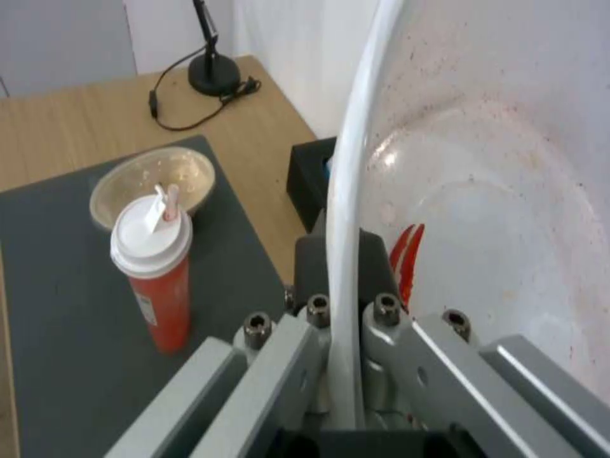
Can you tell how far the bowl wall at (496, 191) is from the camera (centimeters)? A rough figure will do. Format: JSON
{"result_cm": 18}
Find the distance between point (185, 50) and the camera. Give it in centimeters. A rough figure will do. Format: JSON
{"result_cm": 120}
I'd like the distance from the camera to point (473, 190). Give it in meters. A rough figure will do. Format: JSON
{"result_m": 0.18}
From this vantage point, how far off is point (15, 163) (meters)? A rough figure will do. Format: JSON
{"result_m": 0.62}
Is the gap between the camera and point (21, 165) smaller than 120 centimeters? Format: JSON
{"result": true}
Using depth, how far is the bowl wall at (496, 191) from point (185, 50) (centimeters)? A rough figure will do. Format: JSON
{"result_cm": 128}
